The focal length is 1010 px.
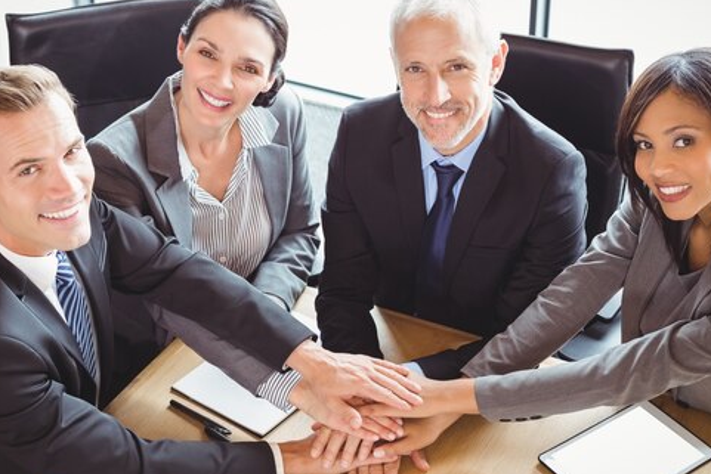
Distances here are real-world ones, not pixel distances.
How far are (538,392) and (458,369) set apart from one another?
24 centimetres

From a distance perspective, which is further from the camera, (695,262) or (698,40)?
(698,40)

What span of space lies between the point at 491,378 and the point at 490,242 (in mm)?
430

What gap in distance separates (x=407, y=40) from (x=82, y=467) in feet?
3.56

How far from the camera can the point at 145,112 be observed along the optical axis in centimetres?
239

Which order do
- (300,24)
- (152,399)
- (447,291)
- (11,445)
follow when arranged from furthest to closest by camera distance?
1. (300,24)
2. (447,291)
3. (152,399)
4. (11,445)

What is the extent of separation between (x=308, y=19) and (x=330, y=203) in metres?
2.48

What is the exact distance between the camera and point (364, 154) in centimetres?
229

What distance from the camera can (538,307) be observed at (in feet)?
6.87

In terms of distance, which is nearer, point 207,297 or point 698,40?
point 207,297

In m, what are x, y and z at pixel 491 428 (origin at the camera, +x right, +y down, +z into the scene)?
(0.25, 0.36, 1.90)

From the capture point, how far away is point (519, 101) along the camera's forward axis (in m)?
2.46

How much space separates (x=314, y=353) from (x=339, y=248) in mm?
376

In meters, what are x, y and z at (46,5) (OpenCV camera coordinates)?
(-1.42, -1.06, 4.64)

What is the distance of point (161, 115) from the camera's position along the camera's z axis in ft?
7.80

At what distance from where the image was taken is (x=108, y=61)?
267cm

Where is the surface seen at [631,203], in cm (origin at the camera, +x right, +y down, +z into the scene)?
(56, -7, 207)

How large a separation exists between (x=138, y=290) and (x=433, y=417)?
661mm

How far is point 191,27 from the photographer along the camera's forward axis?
2435 millimetres

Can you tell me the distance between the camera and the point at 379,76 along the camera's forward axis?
464cm

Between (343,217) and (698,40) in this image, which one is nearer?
(343,217)

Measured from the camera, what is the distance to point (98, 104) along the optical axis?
2701 millimetres

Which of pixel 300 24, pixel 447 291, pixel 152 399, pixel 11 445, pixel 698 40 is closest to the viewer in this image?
pixel 11 445
